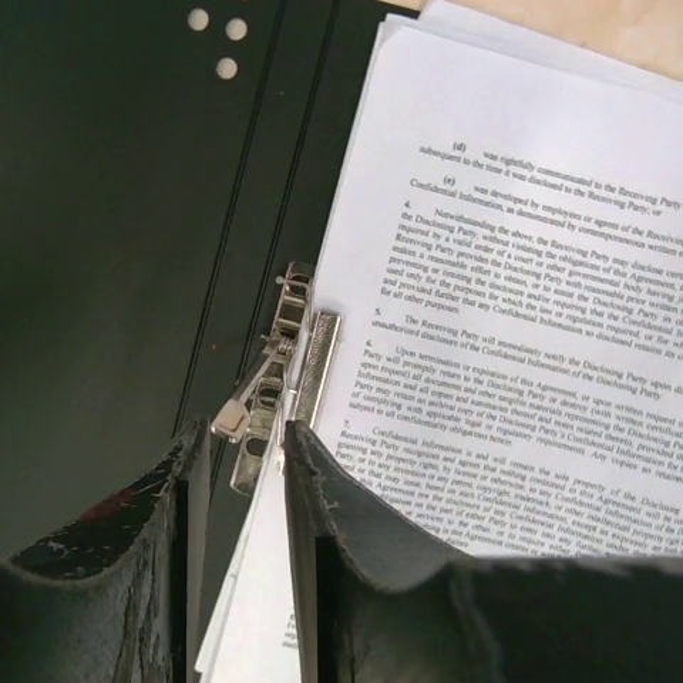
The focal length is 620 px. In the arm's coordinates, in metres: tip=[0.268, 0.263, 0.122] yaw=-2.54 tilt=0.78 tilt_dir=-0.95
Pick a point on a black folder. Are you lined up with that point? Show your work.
Black folder: at (20, 202)
Going straight down, the gripper lands at: (255, 371)
Error right in the picture ≈ -0.096 m
Error up in the picture ≈ 0.069 m
Picture right, in the arm's axes = (cos(yaw), sin(yaw)) = (cos(-2.54), sin(-2.54)) = (-0.824, -0.566)
Picture up, in the arm's axes = (-sin(yaw), cos(yaw)) = (0.566, -0.824)
Move = error right × picture right + error up × picture up = -0.096 × (-0.824, -0.566) + 0.069 × (0.566, -0.824) = (0.118, -0.003) m
New position = tip + move = (0.268, 0.263) + (0.118, -0.003) = (0.386, 0.260) m
Distance to move = √(0.118² + (-0.003)²) = 0.118 m
Lined up (within 0.02 m)? 0.118 ≥ 0.02, so no
